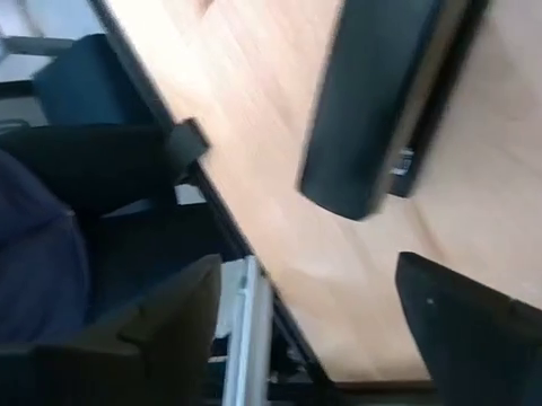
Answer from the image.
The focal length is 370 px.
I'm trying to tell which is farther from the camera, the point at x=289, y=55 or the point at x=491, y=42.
Out of the point at x=289, y=55 and the point at x=491, y=42, the one further from the camera is the point at x=289, y=55.
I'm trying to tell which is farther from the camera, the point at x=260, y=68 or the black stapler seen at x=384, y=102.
Out of the point at x=260, y=68 and the black stapler seen at x=384, y=102, the one further from the camera is the point at x=260, y=68.
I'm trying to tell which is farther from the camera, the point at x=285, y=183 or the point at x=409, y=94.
Out of the point at x=285, y=183 and the point at x=409, y=94, the one further from the camera is the point at x=285, y=183.
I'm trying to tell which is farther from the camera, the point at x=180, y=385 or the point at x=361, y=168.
Out of the point at x=180, y=385 and the point at x=361, y=168, the one further from the camera is the point at x=361, y=168.
